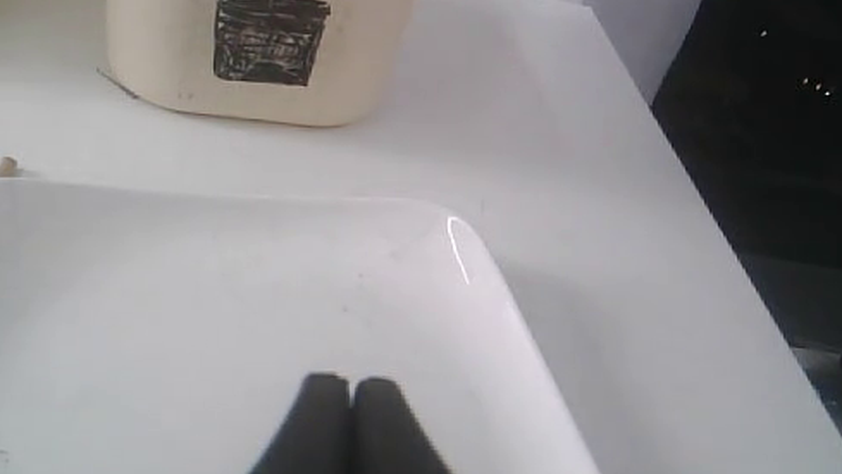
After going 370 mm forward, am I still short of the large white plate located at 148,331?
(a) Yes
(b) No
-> (b)
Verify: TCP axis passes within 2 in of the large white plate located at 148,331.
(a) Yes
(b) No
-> (b)
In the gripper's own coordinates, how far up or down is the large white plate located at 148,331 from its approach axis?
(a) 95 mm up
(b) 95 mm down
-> (b)
